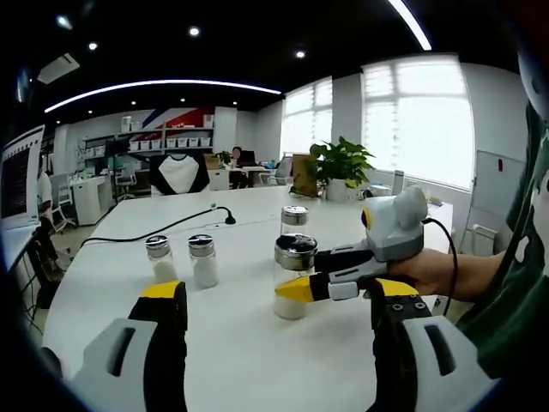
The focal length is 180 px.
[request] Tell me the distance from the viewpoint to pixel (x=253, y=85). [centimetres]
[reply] 326.7
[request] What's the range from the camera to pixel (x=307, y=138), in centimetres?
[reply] 351.0
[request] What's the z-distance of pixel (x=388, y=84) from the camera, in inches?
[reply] 72.4
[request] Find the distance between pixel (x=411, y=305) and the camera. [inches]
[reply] 2.5
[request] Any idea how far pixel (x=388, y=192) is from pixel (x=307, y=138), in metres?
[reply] 2.845
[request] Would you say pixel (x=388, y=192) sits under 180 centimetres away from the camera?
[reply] Yep
